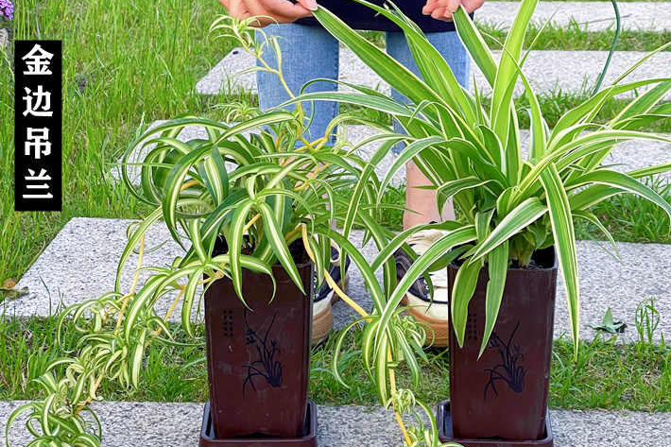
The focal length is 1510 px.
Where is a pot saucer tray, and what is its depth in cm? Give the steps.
Position in the image: (259, 442)
Opposite edges: (199, 445), (317, 440)
Size in the image = √((317 − 199)² + (445 − 440)²) = 118 px
True size ≈ 13.6 cm
Distance from the camera = focal length × true size / size in the image = 1510 × 13.6 / 118 = 174.0 cm
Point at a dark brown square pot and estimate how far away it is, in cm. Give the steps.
Position in the image: (507, 357)
Opposite edges: (486, 437), (537, 251)
Size in the image = √((537 − 486)² + (437 − 251)²) = 193 px
True size ≈ 21.7 cm
Distance from the camera = focal length × true size / size in the image = 1510 × 21.7 / 193 = 169.8 cm
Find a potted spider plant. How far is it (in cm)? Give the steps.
Position in the image: (247, 250)
Opposite edges: (235, 26), (264, 435)
Size in the image = √((264 − 235)² + (435 − 26)²) = 410 px
True size ≈ 46.1 cm
Distance from the camera = focal length × true size / size in the image = 1510 × 46.1 / 410 = 169.8 cm
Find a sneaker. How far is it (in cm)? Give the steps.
Position in the image: (422, 292)
Opposite edges: (416, 232), (438, 346)
Size in the image = √((438 − 416)² + (346 − 232)²) = 116 px
True size ≈ 15.5 cm
Distance from the camera = focal length × true size / size in the image = 1510 × 15.5 / 116 = 201.8 cm
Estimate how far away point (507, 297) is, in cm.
169.1
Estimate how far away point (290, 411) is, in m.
1.744
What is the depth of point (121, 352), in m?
1.663
